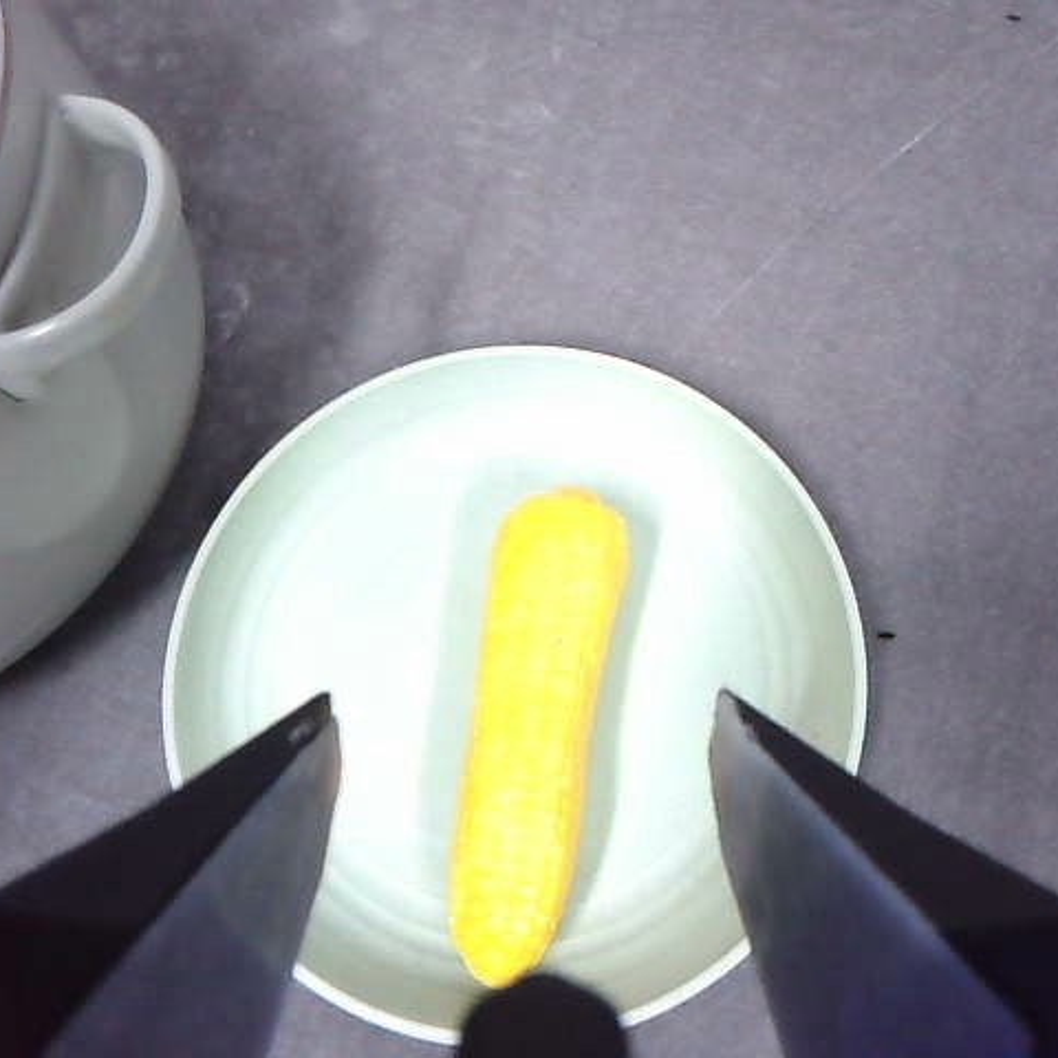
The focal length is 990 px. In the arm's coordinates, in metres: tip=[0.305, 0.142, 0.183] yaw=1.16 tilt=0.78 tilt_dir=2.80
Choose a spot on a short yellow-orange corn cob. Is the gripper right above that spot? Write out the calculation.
Short yellow-orange corn cob: at (538, 728)
Spot straight below the gripper: (555, 833)
Gap right in the picture ≈ -0.004 m
Gap up in the picture ≈ 0.027 m
Picture right, in the arm's axes = (cos(yaw), sin(yaw)) = (cos(1.16), sin(1.16)) = (0.399, 0.917)
Picture up, in the arm's axes = (-sin(yaw), cos(yaw)) = (-0.917, 0.399)
Move = gap right · picture right + gap up · picture up = -0.004 · (0.399, 0.917) + 0.027 · (-0.917, 0.399) = (-0.026, 0.007) m
New position = tip + move = (0.305, 0.142) + (-0.026, 0.007) = (0.279, 0.149) m
Length of the move = √((-0.026)² + 0.007²) = 0.027 m
Lined up (within 0.02 m)? 0.027 ≥ 0.02, so no
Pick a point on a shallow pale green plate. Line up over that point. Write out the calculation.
Shallow pale green plate: at (331, 574)
Spot straight below the gripper: (555, 833)
Gap right in the picture ≈ -0.073 m
Gap up in the picture ≈ 0.083 m
Picture right, in the arm's axes = (cos(yaw), sin(yaw)) = (cos(1.16), sin(1.16)) = (0.399, 0.917)
Picture up, in the arm's axes = (-sin(yaw), cos(yaw)) = (-0.917, 0.399)
Move = gap right · picture right + gap up · picture up = -0.073 · (0.399, 0.917) + 0.083 · (-0.917, 0.399) = (-0.105, -0.034) m
New position = tip + move = (0.305, 0.142) + (-0.105, -0.034) = (0.200, 0.108) m
Length of the move = √((-0.105)² + (-0.034)²) = 0.110 m
Lined up before the move (within 0.02 m)? 0.110 ≥ 0.02, so no
